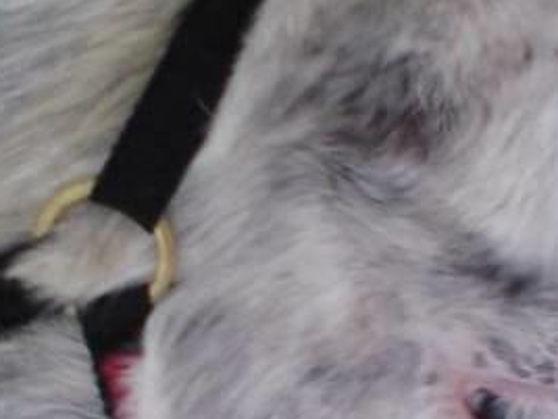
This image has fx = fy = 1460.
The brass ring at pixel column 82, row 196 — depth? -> About 0.529 meters
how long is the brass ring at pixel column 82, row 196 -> About 0.053 meters
